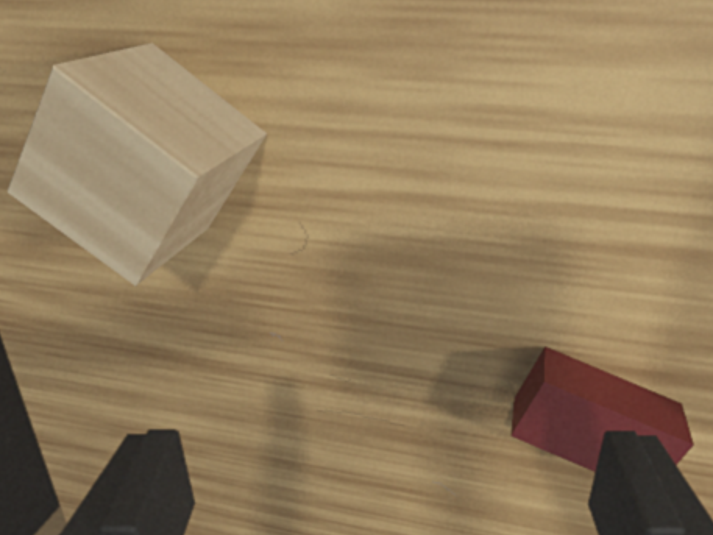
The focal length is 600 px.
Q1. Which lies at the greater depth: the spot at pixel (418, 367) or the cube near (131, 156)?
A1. The spot at pixel (418, 367).

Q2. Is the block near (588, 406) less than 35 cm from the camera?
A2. Yep.

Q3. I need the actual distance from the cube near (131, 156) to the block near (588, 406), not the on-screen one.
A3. 12.7 cm.

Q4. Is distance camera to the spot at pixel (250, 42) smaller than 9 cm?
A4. Nope.

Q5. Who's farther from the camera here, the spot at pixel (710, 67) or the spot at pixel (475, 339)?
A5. The spot at pixel (475, 339).

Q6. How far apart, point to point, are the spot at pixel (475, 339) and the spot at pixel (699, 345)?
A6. 6.0 cm.

